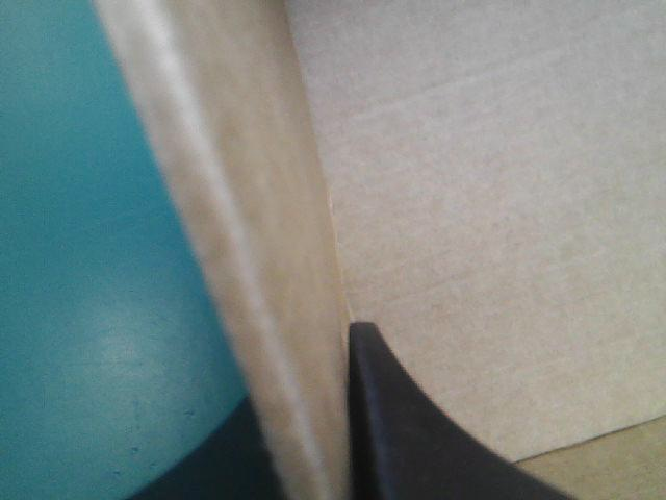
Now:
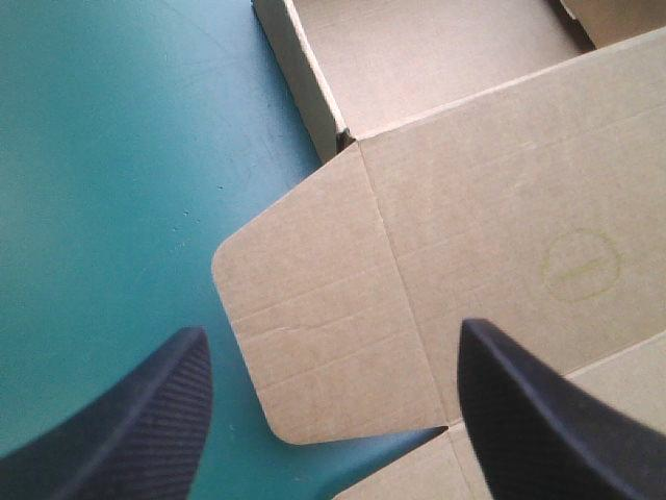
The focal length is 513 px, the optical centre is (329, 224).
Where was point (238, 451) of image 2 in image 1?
out of view
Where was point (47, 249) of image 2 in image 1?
out of view
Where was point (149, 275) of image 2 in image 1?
out of view
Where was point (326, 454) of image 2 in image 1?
out of view
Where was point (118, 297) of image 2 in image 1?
out of view
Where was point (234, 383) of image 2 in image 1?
out of view
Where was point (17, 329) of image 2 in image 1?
out of view
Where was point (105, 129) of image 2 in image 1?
out of view
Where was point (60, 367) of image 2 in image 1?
out of view
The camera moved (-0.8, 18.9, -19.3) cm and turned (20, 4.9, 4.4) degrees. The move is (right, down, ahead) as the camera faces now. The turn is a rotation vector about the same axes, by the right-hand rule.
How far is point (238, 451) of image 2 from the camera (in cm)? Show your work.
In image 1: out of view, so can't triangulate
Depth ≈ 31.9 cm
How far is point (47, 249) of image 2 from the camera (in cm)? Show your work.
In image 1: out of view, so can't triangulate
Depth ≈ 35.6 cm
